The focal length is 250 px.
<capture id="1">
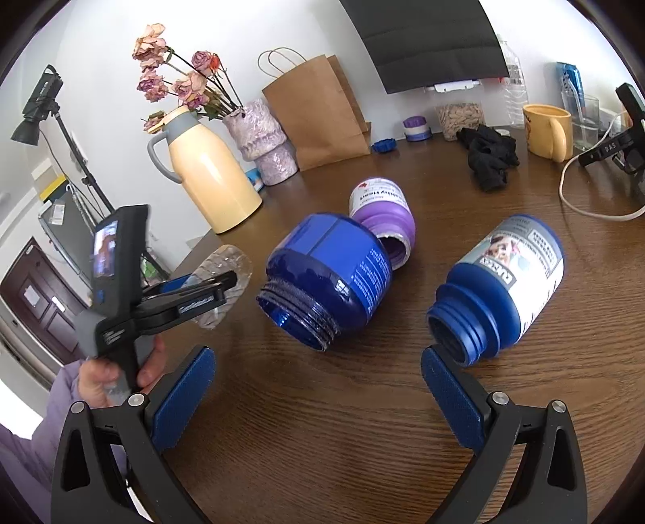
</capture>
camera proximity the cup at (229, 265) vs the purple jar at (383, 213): The purple jar
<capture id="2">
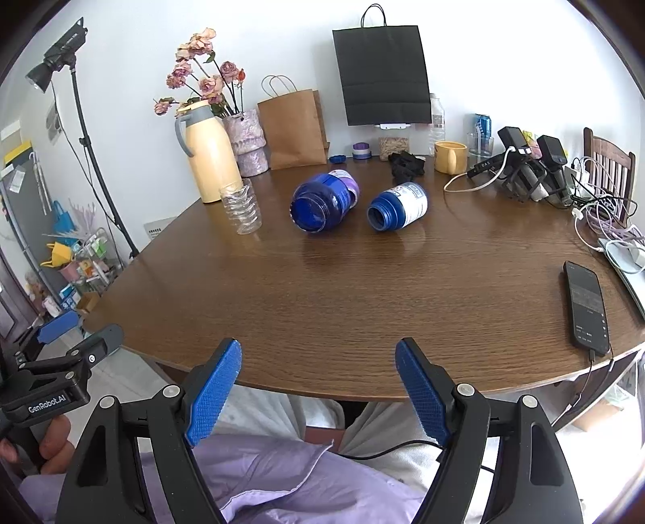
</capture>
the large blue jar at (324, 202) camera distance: 14in
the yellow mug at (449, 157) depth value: 20in
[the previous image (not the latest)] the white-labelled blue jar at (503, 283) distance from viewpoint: 4in
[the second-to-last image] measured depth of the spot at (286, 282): 6in
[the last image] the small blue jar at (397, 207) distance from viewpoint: 13in
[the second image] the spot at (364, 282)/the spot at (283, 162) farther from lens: The spot at (283, 162)
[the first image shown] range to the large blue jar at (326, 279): 6in
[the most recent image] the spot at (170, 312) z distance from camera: 13in
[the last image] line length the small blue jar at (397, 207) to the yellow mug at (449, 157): 13in
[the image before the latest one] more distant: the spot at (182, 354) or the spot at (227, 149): The spot at (227, 149)
